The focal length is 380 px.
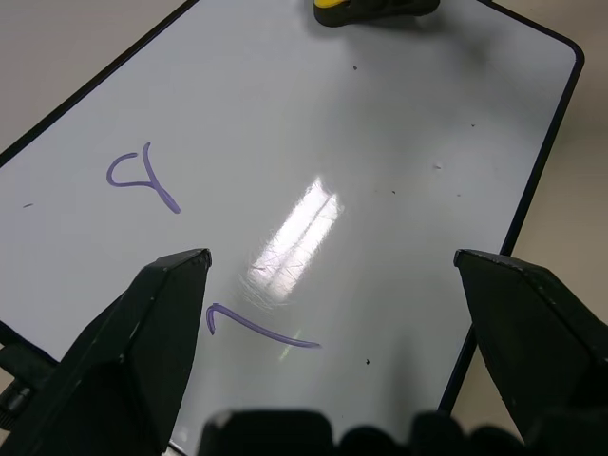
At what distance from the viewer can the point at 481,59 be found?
0.21 m

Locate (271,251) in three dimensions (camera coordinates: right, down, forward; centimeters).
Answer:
(-1.3, 0.8, 15.0)

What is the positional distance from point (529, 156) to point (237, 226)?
0.478 feet

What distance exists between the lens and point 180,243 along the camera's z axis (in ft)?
0.48

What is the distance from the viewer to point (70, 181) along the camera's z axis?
15.4 centimetres

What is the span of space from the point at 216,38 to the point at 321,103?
0.07 m

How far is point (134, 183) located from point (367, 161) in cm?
10.2

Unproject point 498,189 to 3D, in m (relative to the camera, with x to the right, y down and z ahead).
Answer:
(0.090, -0.019, 0.174)

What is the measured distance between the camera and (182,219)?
15.2 centimetres

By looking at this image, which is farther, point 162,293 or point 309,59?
point 309,59

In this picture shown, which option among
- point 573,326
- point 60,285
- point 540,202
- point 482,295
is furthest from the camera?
point 540,202

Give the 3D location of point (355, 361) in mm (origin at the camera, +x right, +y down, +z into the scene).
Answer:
(19, 48, 136)

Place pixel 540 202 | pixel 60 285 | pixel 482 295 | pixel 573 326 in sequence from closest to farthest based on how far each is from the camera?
pixel 573 326, pixel 482 295, pixel 60 285, pixel 540 202

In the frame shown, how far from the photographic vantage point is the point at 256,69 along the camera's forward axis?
190mm

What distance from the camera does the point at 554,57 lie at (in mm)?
212

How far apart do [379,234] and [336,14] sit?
127mm

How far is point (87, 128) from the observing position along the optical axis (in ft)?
0.55

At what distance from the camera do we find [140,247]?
0.478 ft

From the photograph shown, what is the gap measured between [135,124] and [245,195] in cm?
6.2

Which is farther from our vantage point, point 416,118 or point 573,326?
point 416,118

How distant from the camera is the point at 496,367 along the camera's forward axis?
8.6 cm

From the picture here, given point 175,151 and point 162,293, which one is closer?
point 162,293

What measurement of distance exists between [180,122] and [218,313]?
0.299 feet
